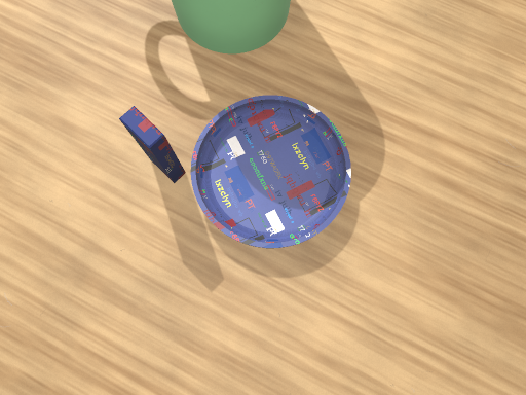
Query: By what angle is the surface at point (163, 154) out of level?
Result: Around 90°.
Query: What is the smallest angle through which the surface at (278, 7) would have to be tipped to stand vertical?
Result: Around 2°.
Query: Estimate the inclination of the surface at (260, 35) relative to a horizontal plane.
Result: Around 88°.
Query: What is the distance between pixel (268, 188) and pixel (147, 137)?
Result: Around 10 centimetres.
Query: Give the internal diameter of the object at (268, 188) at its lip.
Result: Around 10 centimetres.
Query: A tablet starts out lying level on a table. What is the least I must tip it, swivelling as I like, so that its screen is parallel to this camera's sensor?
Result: Around 14°.
